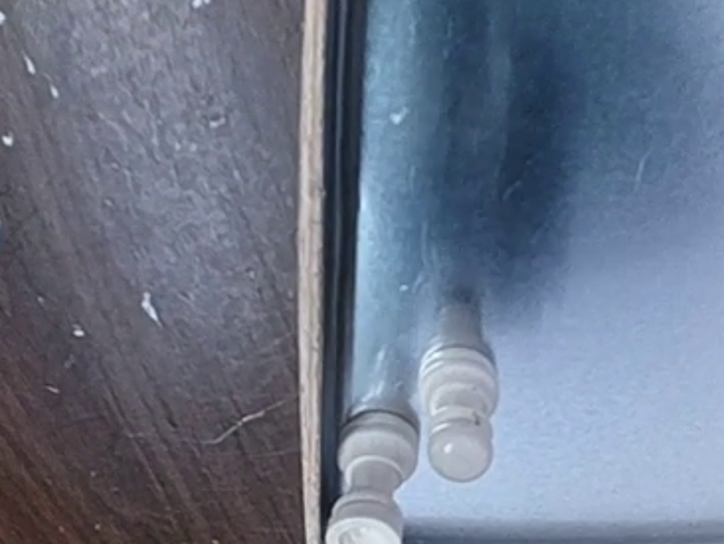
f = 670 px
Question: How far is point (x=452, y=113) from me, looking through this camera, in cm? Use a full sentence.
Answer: In this image, the depth of point (x=452, y=113) is roughly 11.6 cm.

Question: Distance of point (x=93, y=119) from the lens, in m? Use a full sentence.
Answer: From where the picture was taken, point (x=93, y=119) is about 0.124 m away.

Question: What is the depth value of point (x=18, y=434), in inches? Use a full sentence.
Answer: Measured from the camera, point (x=18, y=434) is 6.2 in away.

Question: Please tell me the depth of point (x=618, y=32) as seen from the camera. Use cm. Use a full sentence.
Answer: Relative to the camera, point (x=618, y=32) sits at a depth of 10.6 cm.

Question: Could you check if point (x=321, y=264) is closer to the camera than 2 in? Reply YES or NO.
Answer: NO

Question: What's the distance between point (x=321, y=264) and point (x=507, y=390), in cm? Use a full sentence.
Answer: The distance of point (x=321, y=264) from point (x=507, y=390) is about 4.7 cm.

